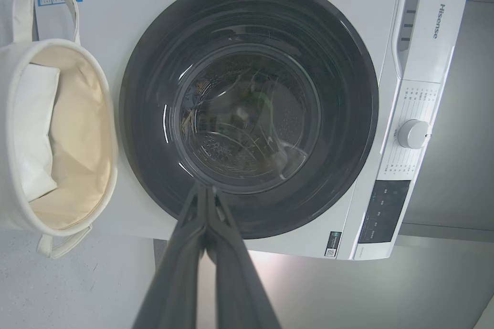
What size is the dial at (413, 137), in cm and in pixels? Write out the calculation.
True size ≈ 4.6 cm
Edges: (411, 148), (417, 119)
Size in pixels = √((417 − 411)² + (148 − 119)²) = 30 px
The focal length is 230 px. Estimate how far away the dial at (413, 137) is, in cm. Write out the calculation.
Distance from the camera = focal length × true size ÷ size in pixels = 230 × 4.6 ÷ 30 = 35.3 cm
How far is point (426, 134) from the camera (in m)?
0.366
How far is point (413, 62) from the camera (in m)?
0.339
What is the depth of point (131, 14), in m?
0.393
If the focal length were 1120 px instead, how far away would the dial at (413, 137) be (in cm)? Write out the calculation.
Distance from the camera = focal length × true size ÷ size in pixels = 1120 × 4.6 ÷ 30 = 171.7 cm
